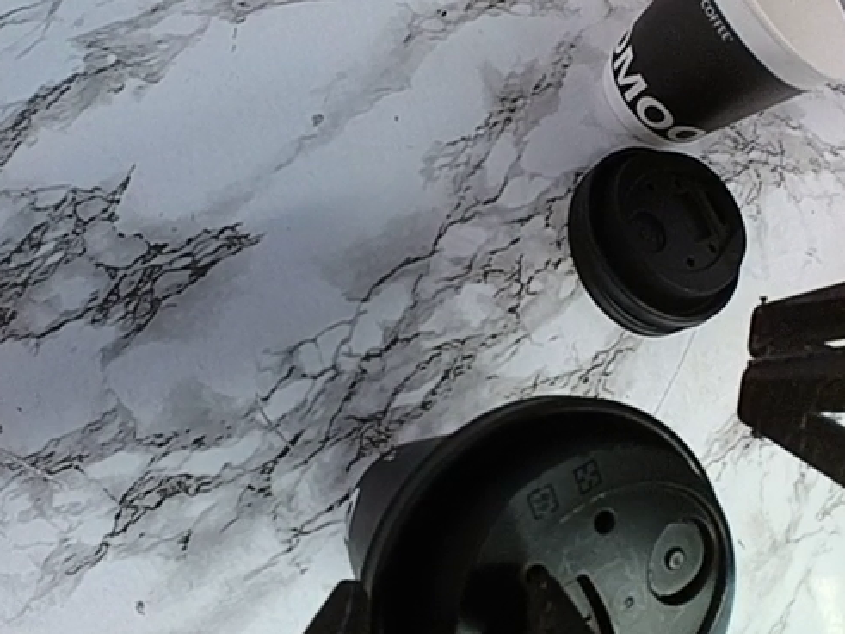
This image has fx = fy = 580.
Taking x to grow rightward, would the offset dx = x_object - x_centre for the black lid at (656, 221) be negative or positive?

positive

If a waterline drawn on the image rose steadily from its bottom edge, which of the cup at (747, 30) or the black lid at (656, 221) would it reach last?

the cup

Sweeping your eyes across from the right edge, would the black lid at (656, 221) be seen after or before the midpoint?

before

